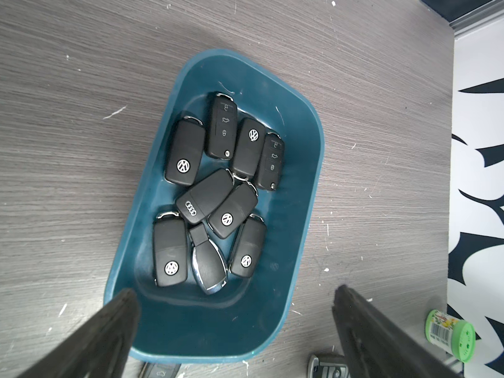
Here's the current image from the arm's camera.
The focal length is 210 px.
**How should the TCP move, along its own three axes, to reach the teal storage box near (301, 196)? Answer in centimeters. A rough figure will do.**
right: 8 centimeters / down: 3 centimeters / forward: 14 centimeters

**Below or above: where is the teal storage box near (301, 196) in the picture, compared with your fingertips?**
above

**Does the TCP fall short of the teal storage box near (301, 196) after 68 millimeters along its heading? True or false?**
true

